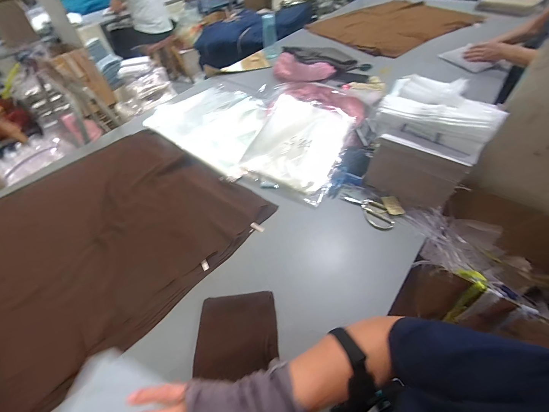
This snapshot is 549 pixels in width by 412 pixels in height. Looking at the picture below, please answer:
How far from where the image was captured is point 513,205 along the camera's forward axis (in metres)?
0.756

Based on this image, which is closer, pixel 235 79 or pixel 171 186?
pixel 171 186

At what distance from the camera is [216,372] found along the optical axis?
0.467 m

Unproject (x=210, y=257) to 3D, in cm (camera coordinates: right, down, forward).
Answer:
(-15.7, 12.7, 61.2)

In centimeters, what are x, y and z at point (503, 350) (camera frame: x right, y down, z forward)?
(21.4, 13.5, 23.2)

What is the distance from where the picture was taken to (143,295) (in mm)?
552

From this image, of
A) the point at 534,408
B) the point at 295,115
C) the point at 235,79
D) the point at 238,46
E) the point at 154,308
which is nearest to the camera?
the point at 534,408

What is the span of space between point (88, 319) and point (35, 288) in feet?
0.853

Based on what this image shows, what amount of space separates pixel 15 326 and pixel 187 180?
515 millimetres

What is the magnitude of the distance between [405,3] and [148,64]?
5.943 feet

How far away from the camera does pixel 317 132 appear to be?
0.799 m

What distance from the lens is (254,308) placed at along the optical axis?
1.715 feet

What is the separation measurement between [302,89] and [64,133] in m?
1.193

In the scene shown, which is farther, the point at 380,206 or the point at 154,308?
the point at 380,206

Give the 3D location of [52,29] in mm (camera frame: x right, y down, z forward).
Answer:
(-1722, -1372, 1923)

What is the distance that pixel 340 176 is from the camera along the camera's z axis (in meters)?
0.723

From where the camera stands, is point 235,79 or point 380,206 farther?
point 235,79

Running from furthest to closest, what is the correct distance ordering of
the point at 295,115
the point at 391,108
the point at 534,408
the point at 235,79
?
the point at 235,79 > the point at 295,115 > the point at 391,108 > the point at 534,408

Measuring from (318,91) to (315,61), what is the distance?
0.316 metres

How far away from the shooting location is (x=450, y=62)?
1140mm

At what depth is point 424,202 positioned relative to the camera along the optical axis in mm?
637

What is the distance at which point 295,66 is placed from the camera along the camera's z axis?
1099 mm

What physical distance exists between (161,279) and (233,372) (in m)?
0.260
